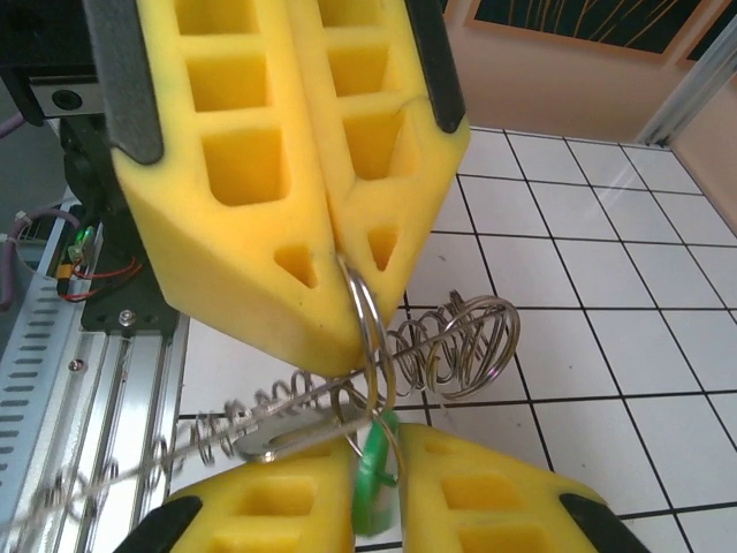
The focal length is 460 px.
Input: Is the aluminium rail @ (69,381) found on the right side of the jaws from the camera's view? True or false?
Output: False
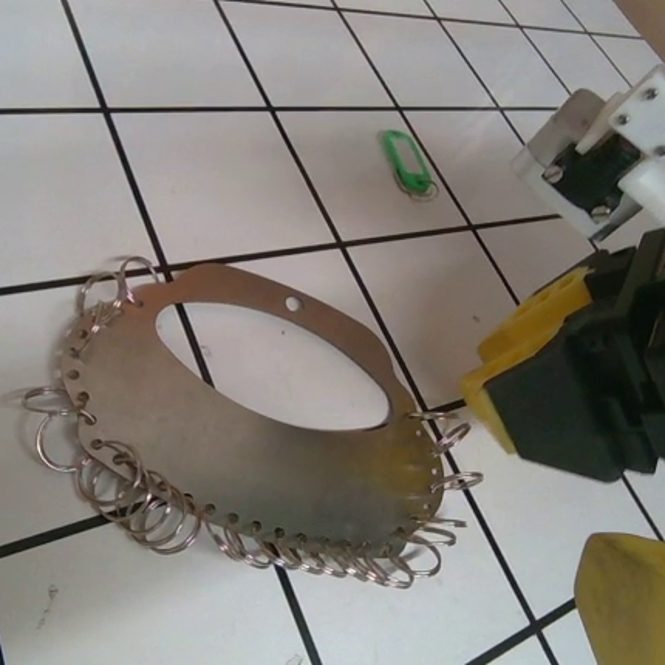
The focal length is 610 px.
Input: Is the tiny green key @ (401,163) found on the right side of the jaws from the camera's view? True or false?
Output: True
